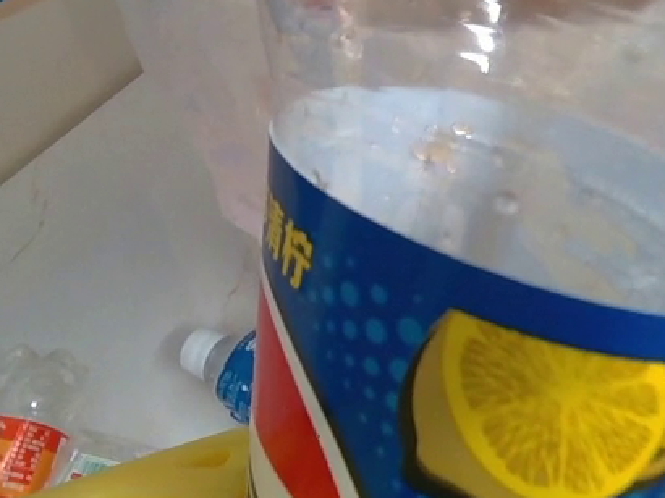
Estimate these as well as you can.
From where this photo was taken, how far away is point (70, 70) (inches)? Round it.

Approximately 22 in.

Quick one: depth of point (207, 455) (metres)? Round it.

Close to 0.08 m.

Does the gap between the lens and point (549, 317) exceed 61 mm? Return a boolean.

False

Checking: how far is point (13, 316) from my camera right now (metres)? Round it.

Its depth is about 0.48 m.

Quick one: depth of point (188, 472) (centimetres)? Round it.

The depth is 8 cm.

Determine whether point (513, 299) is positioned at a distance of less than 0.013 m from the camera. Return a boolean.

False

